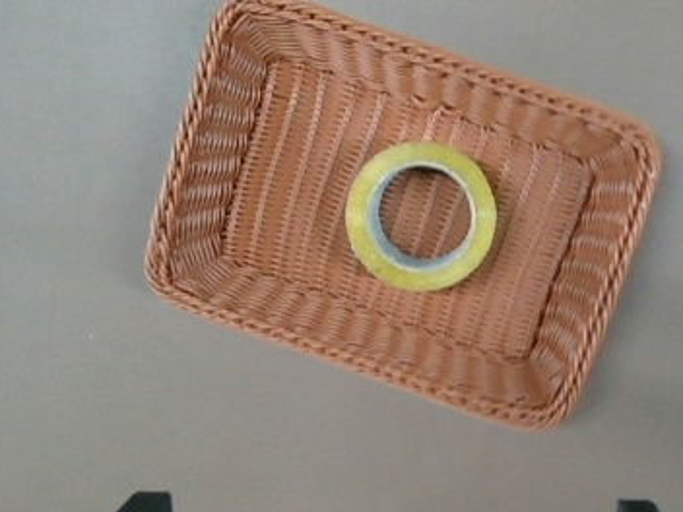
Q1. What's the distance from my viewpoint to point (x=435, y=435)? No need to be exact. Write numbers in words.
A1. sixty-three centimetres

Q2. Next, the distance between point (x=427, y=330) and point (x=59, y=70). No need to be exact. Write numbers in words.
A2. thirty-seven centimetres

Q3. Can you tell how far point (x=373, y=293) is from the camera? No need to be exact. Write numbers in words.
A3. sixty-two centimetres

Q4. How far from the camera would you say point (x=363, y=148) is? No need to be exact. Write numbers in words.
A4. sixty-one centimetres

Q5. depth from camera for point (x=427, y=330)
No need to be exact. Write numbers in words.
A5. sixty-two centimetres

